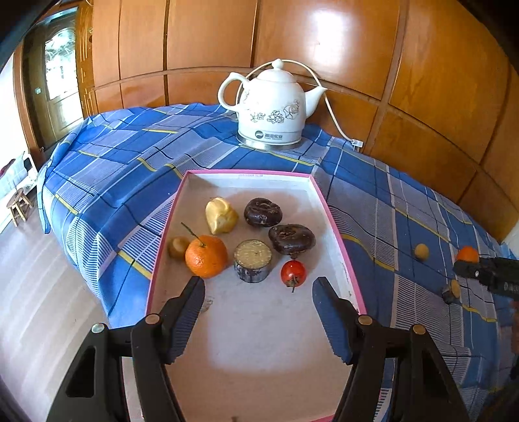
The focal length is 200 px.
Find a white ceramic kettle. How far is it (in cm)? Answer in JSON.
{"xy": [272, 109], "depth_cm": 33.5}
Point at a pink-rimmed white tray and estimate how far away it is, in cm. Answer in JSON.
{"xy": [258, 358], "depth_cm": 14.4}
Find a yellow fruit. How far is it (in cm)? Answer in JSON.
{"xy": [220, 216], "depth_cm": 21.3}
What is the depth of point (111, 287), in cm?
17.8
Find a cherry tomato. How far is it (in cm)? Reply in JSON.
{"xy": [292, 271], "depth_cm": 18.1}
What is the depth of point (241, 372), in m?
0.134
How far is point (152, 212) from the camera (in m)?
0.249
